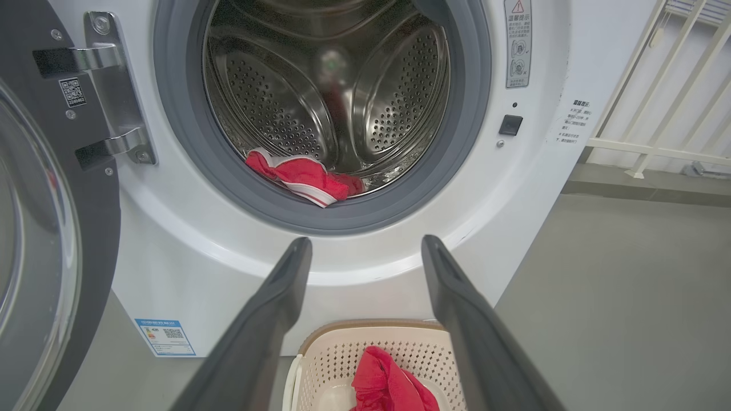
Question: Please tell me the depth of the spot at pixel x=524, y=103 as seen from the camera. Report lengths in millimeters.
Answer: 307 mm

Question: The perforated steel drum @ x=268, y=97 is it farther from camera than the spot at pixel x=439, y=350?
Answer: Yes

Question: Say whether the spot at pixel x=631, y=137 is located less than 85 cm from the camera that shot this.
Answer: No

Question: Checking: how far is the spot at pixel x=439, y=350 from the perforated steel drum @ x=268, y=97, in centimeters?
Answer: 63.4 cm

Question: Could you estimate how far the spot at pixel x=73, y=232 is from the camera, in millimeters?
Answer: 223 mm

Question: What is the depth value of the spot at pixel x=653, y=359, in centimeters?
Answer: 62.1 cm

